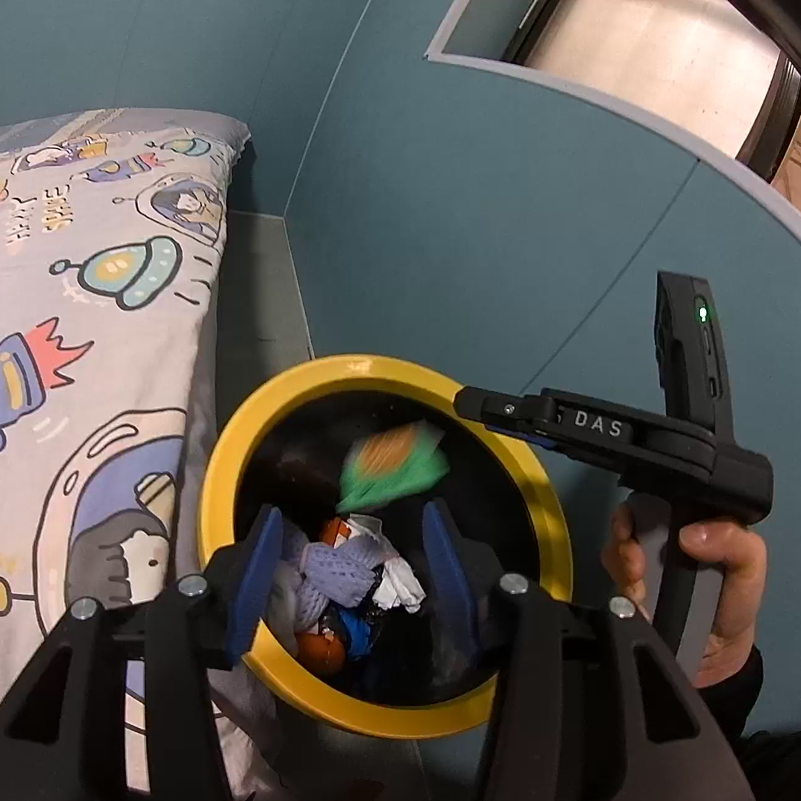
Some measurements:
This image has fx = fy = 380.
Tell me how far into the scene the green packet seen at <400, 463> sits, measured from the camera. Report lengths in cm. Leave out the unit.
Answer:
31.4
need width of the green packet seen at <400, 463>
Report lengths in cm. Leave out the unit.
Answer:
5.7
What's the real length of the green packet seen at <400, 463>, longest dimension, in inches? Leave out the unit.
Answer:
3.5
